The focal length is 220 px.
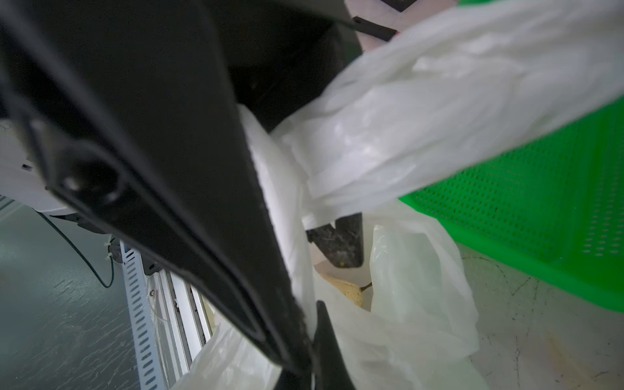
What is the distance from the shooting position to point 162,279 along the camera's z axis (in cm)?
39.5

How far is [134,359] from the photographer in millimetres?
358

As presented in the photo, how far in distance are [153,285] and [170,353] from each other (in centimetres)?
11.2

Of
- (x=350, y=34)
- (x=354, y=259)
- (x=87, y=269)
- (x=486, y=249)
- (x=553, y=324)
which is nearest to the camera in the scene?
(x=350, y=34)

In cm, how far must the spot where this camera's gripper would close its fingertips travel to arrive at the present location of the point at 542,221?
36.3

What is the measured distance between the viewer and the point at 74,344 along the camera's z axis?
1.288 feet

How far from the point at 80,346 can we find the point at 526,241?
2.388 feet

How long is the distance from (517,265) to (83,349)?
0.652m

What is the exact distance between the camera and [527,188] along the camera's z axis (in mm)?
304

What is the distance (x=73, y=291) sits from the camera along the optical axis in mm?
430

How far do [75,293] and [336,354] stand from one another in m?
0.609

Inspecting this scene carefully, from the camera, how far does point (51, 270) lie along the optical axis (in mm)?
461

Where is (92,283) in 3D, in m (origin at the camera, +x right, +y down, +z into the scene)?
(-0.424, 0.170, 0.427)

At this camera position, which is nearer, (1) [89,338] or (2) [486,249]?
(2) [486,249]

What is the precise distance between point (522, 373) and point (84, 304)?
693mm

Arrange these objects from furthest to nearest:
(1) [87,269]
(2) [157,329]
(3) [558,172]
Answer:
1. (1) [87,269]
2. (2) [157,329]
3. (3) [558,172]

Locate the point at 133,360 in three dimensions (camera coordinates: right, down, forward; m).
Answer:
(-0.289, 0.261, 0.358)

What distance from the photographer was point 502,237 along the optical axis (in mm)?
293

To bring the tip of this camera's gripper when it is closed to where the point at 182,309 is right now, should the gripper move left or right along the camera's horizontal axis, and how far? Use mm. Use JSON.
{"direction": "left", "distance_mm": 215}

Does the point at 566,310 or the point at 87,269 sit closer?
the point at 566,310

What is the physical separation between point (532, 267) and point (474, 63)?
0.246 meters

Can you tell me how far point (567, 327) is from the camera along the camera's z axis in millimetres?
252

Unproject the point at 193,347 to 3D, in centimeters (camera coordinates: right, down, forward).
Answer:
(-18.3, 23.1, 34.4)

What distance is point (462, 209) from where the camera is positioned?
1.037ft

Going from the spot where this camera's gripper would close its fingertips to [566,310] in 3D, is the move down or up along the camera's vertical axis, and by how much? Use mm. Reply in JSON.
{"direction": "down", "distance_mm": 82}

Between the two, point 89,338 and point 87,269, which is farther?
point 87,269

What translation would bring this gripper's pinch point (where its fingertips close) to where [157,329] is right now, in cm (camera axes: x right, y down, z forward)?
(-25.5, 16.6, 27.0)
